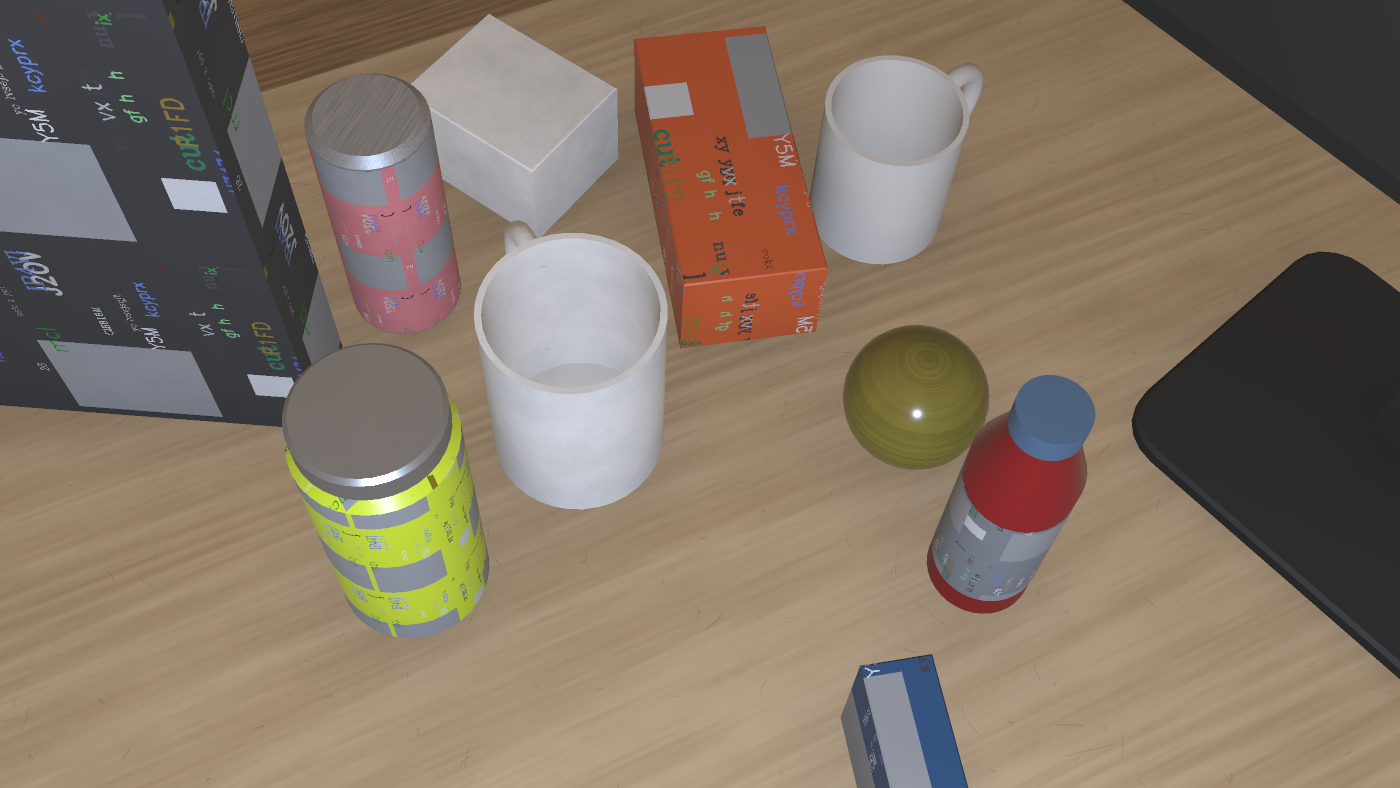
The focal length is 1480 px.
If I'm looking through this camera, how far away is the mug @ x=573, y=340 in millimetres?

699 mm

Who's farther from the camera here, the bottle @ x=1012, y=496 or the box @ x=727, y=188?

The box

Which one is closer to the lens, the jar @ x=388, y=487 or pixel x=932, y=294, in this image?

The jar @ x=388, y=487

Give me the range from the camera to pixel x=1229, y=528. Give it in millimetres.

686 mm

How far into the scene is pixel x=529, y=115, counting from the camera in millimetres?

727 mm

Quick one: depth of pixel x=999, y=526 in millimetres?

590 mm

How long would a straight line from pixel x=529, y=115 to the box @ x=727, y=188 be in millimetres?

106 mm

